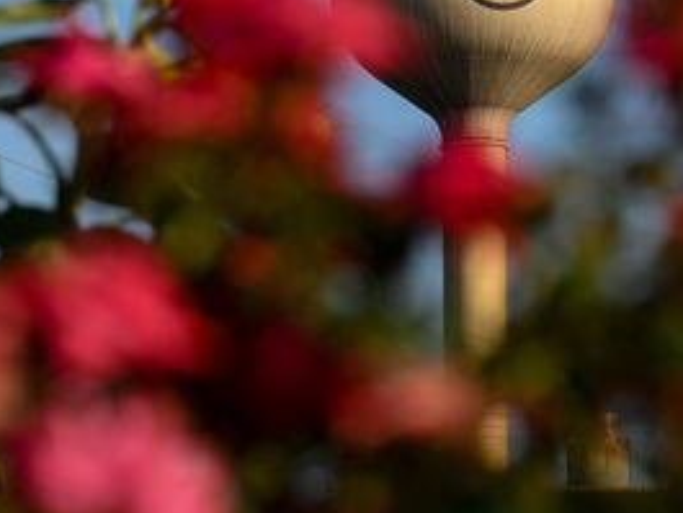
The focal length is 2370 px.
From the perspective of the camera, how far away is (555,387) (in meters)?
2.46

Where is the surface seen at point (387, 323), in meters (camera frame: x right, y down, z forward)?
(0.05, 0.07, 2.33)

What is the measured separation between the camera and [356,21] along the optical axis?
2800 mm

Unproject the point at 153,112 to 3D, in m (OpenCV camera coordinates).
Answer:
(-0.21, -0.16, 2.67)

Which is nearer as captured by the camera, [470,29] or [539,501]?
[539,501]

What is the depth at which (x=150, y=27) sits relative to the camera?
3.07 m

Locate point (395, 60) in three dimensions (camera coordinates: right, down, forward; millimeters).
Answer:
(68, -246, 2986)

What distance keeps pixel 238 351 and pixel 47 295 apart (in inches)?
11.9

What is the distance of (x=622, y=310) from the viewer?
8.04 feet

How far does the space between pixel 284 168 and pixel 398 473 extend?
1.61 feet

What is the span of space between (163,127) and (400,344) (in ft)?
1.62

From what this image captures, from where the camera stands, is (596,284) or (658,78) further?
(658,78)

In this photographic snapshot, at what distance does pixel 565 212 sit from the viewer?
2.70 meters

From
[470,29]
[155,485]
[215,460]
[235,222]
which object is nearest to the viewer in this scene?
[155,485]

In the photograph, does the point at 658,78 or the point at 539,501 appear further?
the point at 658,78

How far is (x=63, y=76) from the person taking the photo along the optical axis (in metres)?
2.73

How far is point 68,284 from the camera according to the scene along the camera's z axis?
2.09 meters

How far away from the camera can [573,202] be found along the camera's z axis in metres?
2.72

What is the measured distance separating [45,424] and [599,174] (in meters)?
1.08

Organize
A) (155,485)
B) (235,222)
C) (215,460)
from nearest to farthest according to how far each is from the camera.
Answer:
1. (155,485)
2. (215,460)
3. (235,222)

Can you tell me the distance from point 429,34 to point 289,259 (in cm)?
3571

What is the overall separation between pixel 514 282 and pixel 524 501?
616 mm

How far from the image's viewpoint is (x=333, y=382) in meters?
2.24
